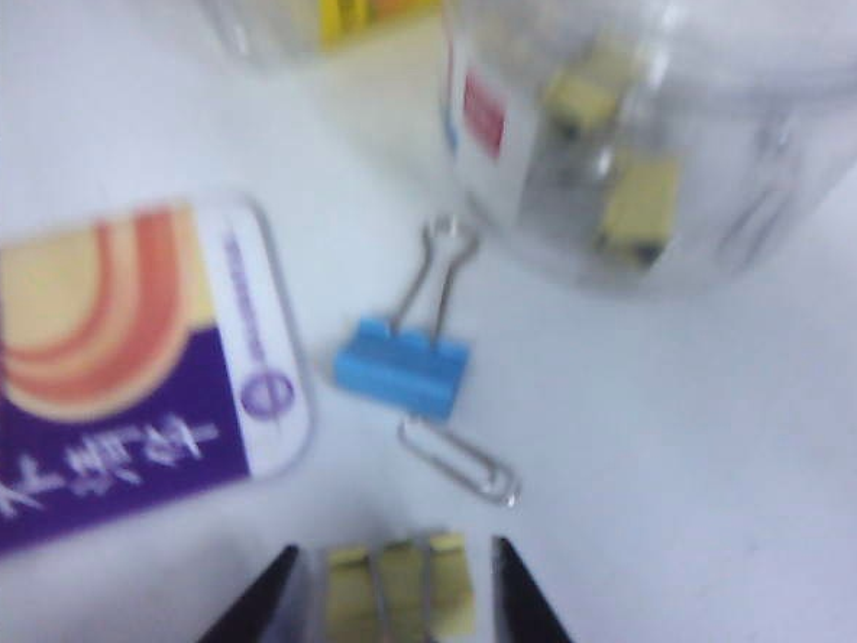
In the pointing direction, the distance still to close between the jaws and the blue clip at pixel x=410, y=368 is 1.8 inches.
